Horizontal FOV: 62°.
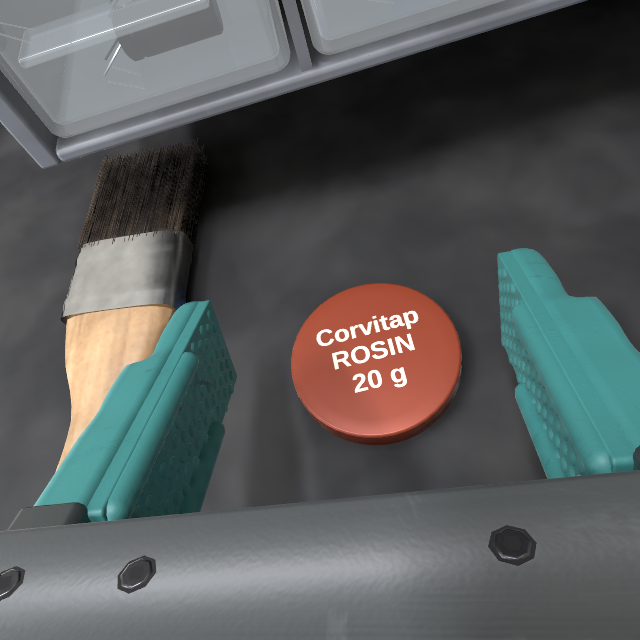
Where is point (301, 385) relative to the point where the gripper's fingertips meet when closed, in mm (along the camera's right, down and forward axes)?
(-17, 23, 34)

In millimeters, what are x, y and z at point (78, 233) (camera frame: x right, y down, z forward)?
(-120, -43, 265)

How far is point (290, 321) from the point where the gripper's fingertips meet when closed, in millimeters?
63

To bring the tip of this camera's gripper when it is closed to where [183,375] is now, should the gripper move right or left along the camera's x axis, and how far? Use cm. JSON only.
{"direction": "left", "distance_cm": 4.2}

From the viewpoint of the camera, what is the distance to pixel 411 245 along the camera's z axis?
8.57 inches

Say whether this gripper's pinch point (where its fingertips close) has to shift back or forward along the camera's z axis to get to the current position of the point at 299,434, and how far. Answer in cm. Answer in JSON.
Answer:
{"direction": "forward", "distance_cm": 3.5}

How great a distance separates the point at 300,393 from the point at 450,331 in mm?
56

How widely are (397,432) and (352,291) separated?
2.25 inches

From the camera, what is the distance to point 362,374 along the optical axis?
0.603 ft

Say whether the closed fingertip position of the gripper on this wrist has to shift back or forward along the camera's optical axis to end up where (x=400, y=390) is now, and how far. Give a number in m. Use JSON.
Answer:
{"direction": "forward", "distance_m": 0.025}

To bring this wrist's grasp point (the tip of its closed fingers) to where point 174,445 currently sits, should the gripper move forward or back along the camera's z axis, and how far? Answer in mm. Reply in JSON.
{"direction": "back", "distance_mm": 37}

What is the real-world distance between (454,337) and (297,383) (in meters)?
0.057

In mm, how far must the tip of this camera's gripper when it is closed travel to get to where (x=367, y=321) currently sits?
42

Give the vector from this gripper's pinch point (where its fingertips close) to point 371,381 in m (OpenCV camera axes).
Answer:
(0.007, 0.021, 0.029)

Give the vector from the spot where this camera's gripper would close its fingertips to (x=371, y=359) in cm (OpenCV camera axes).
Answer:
(0.8, 1.4, 3.3)

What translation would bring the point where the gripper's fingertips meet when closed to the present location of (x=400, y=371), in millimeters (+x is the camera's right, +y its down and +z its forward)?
(17, 18, 28)

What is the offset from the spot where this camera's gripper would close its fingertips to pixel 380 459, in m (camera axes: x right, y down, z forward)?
(0.010, 0.046, 0.024)

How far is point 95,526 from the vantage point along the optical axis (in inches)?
2.82

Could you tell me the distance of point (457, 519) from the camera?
0.061 meters

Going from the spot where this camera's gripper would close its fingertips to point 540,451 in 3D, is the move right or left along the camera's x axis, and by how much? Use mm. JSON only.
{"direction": "right", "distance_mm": 35}
